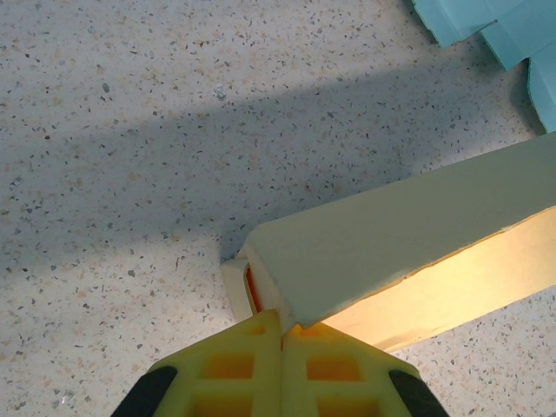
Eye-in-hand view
Let me know the depth of the box at [417, 234]. Answer in meters. Number only. Answer: 0.104
Given the spot at pixel [330, 292] and the spot at pixel [494, 84], return the one closer to the camera. Answer: spot at pixel [330, 292]
does the spot at pixel [138, 86] sit further than 0.4 m away from the lens Answer: no
Give me the direct distance from the spot at pixel [330, 292] to the spot at pixel [515, 133]. Answer in meters. Number only. Answer: 0.259
In three-dimensional space, how far apart are the box at [417, 234] and the spot at pixel [499, 16] in meters? Number only. Answer: 0.262
